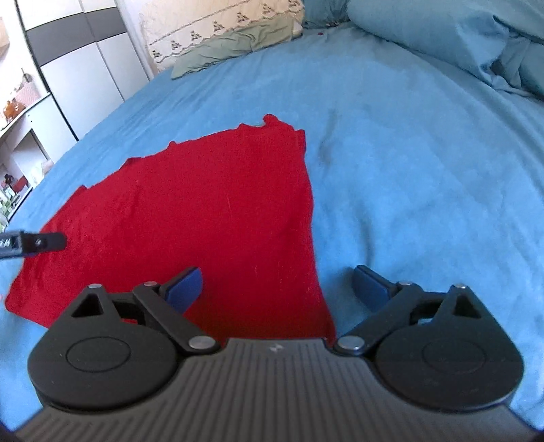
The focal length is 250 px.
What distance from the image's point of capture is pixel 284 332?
126mm

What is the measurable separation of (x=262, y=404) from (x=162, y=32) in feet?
6.242

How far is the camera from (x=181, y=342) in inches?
2.34

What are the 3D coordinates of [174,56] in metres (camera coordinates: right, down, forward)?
(-0.665, -1.079, 1.297)

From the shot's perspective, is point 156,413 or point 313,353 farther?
point 313,353

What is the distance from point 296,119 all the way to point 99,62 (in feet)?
4.518

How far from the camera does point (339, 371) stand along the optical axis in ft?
0.163

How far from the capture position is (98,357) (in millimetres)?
45

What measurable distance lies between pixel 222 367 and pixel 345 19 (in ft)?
4.809

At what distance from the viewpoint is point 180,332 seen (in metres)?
0.064

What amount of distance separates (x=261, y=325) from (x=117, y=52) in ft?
5.509

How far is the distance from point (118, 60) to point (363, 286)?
167.0 centimetres

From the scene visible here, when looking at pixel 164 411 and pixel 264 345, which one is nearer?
pixel 164 411

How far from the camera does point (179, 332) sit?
0.210 ft

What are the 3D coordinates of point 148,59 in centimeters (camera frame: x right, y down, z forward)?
(-87.5, -110.8, 129.7)

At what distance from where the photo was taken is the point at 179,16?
3.692 feet

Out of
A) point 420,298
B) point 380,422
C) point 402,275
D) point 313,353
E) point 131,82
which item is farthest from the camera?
point 131,82

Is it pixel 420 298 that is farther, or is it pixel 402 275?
pixel 402 275

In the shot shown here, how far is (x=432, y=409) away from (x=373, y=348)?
2.7cm

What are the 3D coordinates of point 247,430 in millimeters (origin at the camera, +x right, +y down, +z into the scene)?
(-5, 38, 34)

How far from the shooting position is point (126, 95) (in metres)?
1.145

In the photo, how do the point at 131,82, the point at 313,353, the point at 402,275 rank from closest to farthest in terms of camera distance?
the point at 313,353, the point at 402,275, the point at 131,82

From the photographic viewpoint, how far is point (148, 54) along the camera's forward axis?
1302mm
